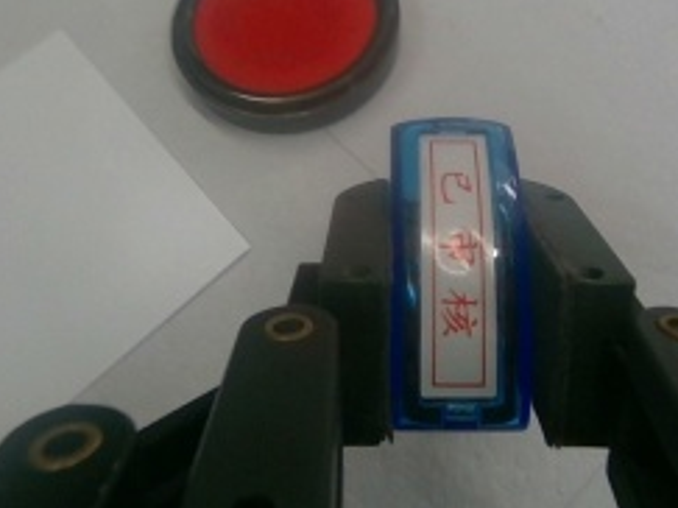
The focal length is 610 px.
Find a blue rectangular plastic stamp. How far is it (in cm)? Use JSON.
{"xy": [458, 280], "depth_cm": 8.5}
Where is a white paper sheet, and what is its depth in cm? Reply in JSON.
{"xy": [12, 244], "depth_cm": 17.1}
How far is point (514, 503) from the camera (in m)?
0.140
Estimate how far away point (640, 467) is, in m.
0.070
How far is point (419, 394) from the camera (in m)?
0.084
